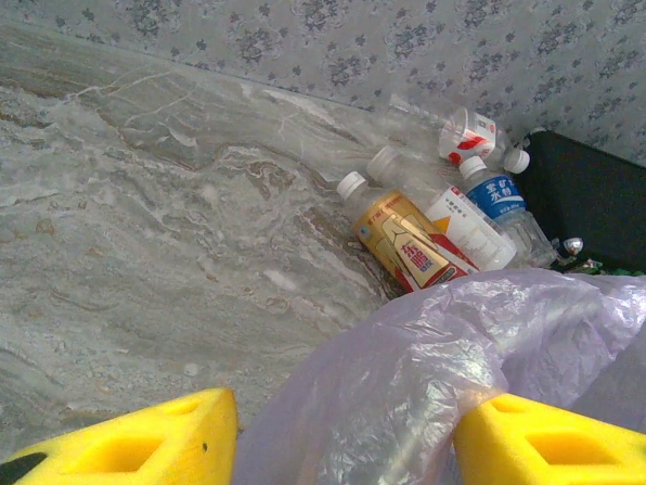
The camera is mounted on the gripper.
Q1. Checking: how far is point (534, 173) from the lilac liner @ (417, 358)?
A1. Around 58.1 cm.

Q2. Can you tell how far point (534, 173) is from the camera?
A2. That's 57.9 cm.

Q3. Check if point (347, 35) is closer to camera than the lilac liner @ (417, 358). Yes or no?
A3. No.

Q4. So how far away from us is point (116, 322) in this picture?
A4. 33.8 cm or so.

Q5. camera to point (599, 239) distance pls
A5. It's 52.5 cm away.

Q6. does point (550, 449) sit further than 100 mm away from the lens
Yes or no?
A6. No.

